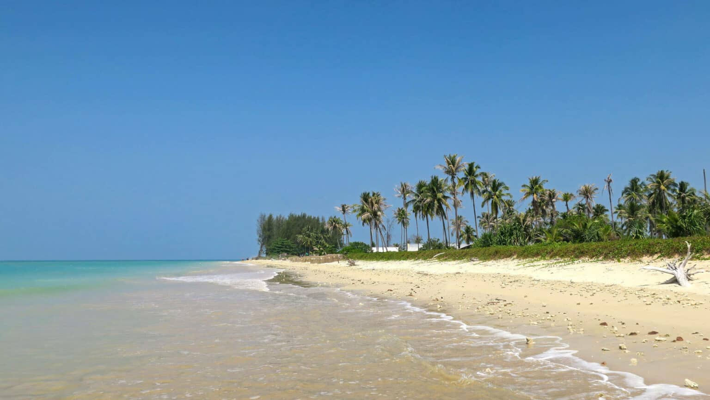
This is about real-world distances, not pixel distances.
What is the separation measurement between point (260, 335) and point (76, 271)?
74483 millimetres

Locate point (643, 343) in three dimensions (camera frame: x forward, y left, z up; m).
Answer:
(7.12, -4.62, -2.29)

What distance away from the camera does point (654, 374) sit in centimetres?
556

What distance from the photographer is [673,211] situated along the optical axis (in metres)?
26.6

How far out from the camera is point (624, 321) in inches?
355

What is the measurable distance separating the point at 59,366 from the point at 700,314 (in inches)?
473

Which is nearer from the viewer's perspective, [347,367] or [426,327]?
[347,367]

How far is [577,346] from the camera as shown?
7414 mm

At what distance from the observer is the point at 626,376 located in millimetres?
5621

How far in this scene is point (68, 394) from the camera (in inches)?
237

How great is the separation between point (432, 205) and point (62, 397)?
59.8 meters

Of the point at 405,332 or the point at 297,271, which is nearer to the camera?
the point at 405,332

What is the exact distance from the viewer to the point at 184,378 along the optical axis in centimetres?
655

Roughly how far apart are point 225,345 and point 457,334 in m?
4.73

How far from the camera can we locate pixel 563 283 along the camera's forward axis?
1762cm

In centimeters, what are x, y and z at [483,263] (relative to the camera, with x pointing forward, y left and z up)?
(3309, -958, -473)

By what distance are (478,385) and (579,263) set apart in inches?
775

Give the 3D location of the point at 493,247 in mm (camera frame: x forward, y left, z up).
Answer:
(35938, -11184, -3828)

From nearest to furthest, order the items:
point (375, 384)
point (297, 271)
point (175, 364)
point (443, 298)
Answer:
point (375, 384) → point (175, 364) → point (443, 298) → point (297, 271)

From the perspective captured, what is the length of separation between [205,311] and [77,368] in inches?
279

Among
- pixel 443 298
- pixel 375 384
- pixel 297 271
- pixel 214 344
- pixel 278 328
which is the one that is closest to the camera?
pixel 375 384

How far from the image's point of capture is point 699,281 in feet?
43.8

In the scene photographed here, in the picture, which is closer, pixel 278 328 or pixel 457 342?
pixel 457 342
